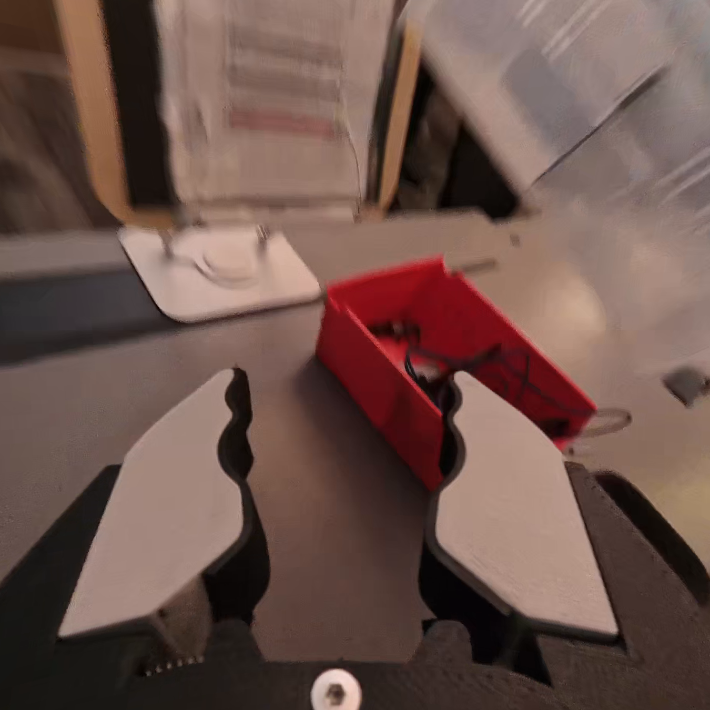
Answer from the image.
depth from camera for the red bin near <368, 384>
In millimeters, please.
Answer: Estimated at 471 mm.
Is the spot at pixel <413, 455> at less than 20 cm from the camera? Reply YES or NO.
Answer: NO
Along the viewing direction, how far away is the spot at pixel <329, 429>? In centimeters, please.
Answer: Roughly 46.9 cm.
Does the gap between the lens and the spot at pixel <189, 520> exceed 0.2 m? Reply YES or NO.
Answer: NO
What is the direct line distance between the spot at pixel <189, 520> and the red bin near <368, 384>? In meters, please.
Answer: Somewhere around 0.401 m.
